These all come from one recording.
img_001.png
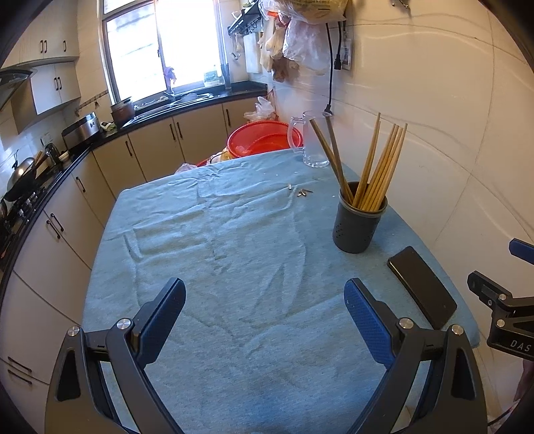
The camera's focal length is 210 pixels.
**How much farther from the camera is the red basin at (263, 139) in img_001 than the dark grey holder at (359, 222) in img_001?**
About 72.3 cm

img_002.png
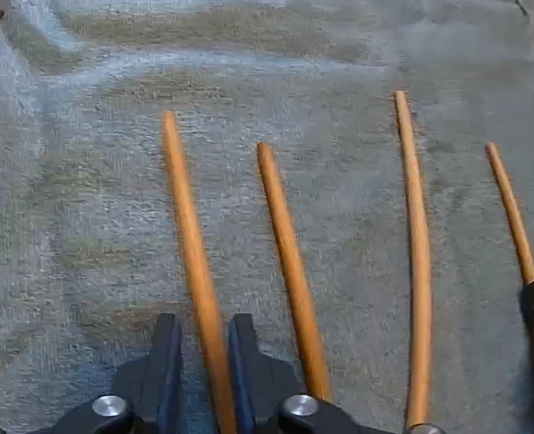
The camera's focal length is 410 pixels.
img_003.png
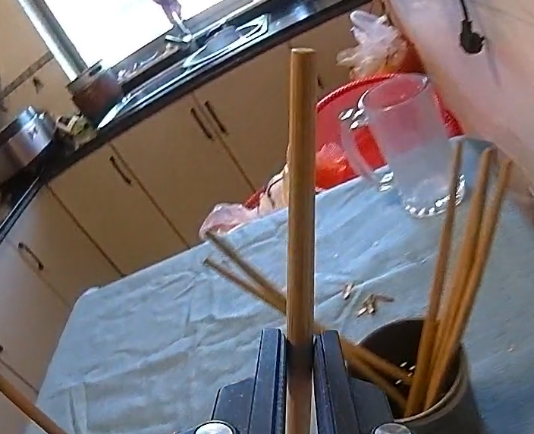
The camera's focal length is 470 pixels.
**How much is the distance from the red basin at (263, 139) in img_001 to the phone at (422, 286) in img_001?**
About 96.8 cm

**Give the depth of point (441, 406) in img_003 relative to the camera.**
About 24.6 cm

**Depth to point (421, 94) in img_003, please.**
About 44.7 cm

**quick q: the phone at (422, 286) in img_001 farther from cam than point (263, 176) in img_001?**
No

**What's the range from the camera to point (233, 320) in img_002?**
About 11.4 cm

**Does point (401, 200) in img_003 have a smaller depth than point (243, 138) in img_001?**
Yes

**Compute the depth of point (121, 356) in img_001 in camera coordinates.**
About 4.7 cm

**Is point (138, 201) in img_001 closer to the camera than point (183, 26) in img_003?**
Yes

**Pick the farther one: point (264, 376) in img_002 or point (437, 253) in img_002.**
Point (437, 253) in img_002

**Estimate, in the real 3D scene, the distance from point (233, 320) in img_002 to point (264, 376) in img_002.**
About 2.9 cm

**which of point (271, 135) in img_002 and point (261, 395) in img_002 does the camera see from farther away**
Point (271, 135) in img_002

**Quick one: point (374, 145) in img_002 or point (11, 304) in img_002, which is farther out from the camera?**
Point (374, 145) in img_002

